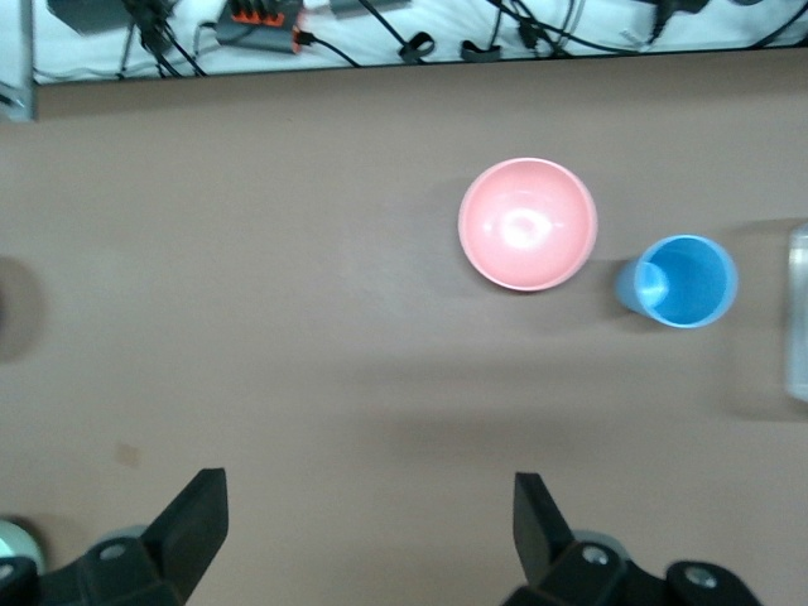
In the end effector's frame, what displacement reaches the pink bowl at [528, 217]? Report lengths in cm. right by 14.8 centimeters, up by 11.2 centimeters, forward by 39.0 centimeters
